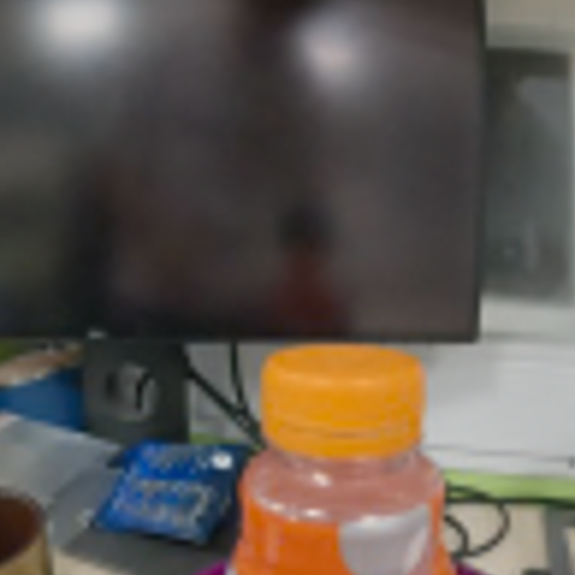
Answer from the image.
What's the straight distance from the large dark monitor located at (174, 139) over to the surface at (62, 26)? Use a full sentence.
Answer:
The segment joining the large dark monitor located at (174, 139) and the surface at (62, 26) has a length of 14.4 cm.
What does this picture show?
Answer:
It shows a blurry view of a cluttered desk with an orange-capped bottle, a blue packet and a dark screen.
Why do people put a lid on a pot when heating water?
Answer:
A lid keeps the heat in, so the water boils sooner.
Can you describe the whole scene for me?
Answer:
A clear bottle with an orange cap and orange contents stands in front of a large dark screen on a stand. A shiny blue packet lies to the left of the bottle, and black cables run behind it. The background is pale, with a green strip along the lower part, and the image is quite blurry.
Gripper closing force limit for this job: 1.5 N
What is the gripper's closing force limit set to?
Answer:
1.5 N
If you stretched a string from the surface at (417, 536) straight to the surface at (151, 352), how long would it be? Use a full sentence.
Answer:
The distance of the surface at (417, 536) from the surface at (151, 352) is about 36.9 cm.
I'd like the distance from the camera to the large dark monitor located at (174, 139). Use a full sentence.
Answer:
By my estimate, the large dark monitor located at (174, 139) is 35.0 cm from the camera.
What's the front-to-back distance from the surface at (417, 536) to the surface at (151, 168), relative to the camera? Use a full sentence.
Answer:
Measured from the camera, the surface at (151, 168) sits behind the surface at (417, 536) by 25.7 cm.
